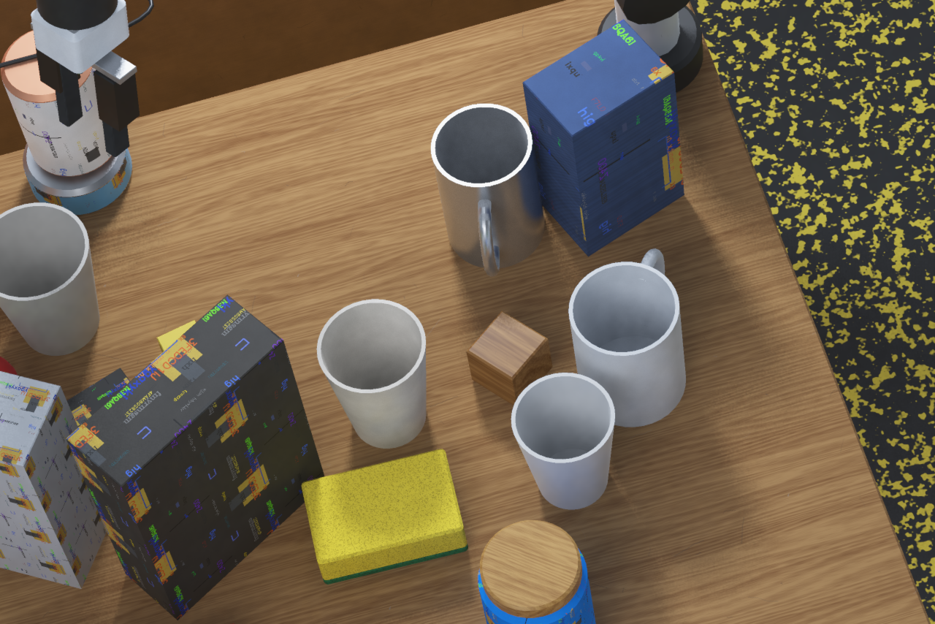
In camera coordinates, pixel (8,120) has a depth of 2.88 metres.
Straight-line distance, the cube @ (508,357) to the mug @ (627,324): 0.10 metres.
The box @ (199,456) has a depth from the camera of 2.14 metres.
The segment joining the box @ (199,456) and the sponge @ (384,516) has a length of 0.17 metres.
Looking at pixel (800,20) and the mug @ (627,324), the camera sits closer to the mug @ (627,324).
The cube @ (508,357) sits 2.30 metres from the camera.
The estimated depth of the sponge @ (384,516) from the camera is 2.25 metres.
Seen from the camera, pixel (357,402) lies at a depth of 2.25 metres.
